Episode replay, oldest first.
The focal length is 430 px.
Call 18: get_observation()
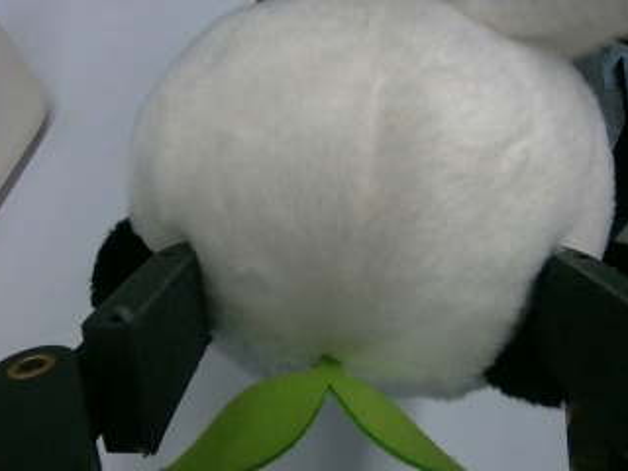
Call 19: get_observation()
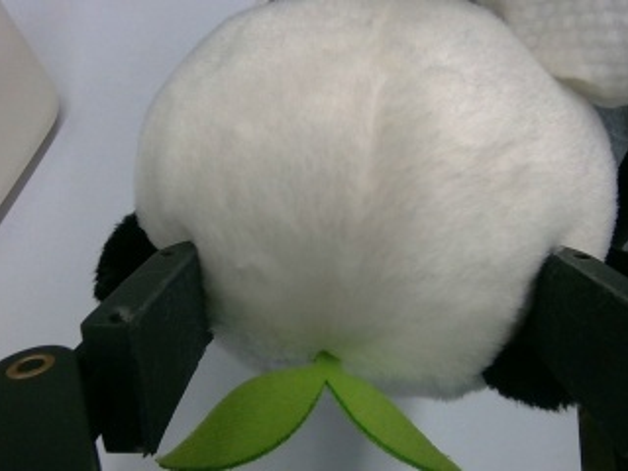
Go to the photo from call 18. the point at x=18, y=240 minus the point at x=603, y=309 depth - 17.5cm
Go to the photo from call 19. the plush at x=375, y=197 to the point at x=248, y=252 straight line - 2.8cm
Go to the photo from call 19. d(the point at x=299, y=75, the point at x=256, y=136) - 1.4cm
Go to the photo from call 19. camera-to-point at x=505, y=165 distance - 7.6cm
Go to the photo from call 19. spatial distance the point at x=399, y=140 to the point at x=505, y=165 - 2.0cm
